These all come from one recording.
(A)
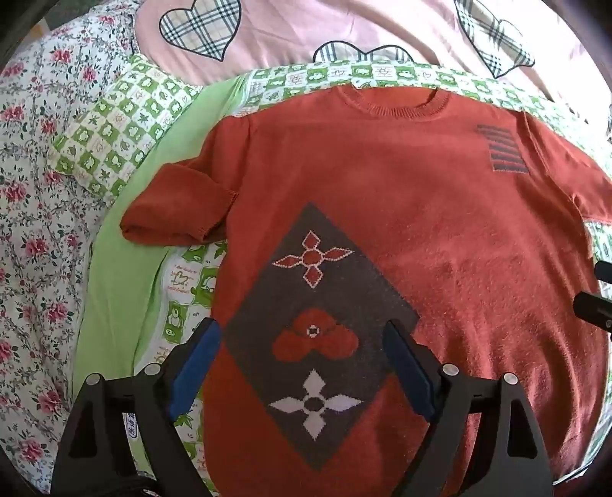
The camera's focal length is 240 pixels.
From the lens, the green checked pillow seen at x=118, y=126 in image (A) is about 13.0 inches away.
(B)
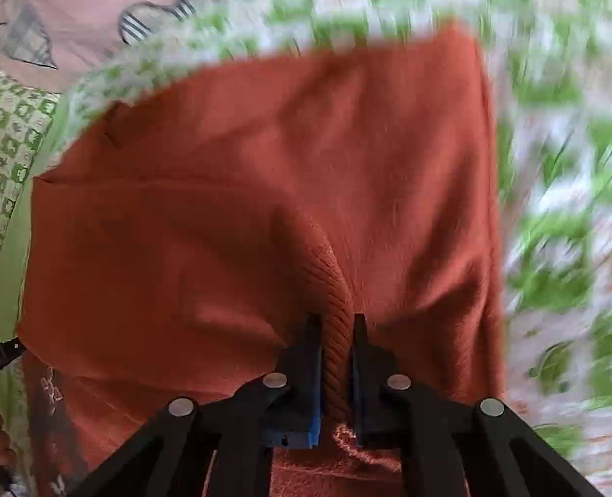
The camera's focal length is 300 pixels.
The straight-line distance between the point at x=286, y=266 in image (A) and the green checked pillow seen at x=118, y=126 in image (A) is 19.0 inches.
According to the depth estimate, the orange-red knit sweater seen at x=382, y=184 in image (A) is 9.2 inches from the camera.
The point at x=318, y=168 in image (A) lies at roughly 10.2 inches from the camera.
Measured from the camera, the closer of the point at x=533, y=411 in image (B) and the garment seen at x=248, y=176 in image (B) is the point at x=533, y=411 in image (B).
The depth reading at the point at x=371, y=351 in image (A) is 6.7 inches.
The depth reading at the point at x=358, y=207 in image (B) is 4.7 inches.
